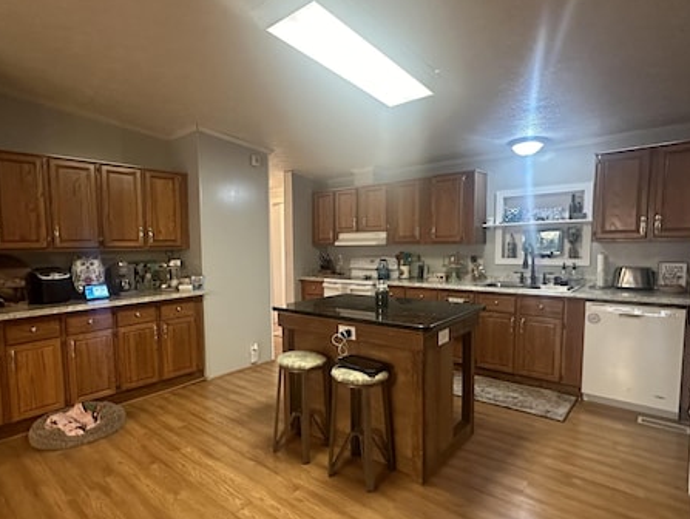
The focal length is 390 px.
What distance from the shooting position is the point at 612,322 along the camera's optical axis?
3.52m

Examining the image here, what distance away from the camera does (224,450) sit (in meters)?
2.67

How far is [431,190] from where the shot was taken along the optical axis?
503 centimetres

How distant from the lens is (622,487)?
2.39 m

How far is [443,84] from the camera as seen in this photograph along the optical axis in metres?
2.97

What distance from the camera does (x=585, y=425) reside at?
320cm

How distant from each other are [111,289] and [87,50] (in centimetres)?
219

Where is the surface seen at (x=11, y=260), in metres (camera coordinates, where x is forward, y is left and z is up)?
(3.19, 2.91, -0.01)

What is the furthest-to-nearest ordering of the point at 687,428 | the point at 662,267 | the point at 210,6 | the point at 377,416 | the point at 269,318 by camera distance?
the point at 269,318 → the point at 662,267 → the point at 687,428 → the point at 377,416 → the point at 210,6

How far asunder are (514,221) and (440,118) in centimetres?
169

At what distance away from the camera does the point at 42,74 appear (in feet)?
9.46

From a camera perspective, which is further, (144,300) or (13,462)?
(144,300)

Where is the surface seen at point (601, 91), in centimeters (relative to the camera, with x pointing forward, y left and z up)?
(307, -182, 119)

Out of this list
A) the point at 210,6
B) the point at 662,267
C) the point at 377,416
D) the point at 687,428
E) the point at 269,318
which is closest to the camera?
the point at 210,6

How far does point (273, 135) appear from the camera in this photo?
168 inches

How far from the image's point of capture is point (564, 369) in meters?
3.81

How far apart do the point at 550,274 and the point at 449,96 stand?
7.98 ft

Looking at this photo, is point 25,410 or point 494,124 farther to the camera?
point 494,124

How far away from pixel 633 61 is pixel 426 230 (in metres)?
2.70

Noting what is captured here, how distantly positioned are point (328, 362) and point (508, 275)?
9.59ft

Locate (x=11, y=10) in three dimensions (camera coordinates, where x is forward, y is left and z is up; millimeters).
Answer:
(2115, 1875, 1390)

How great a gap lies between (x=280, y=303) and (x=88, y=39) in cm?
480
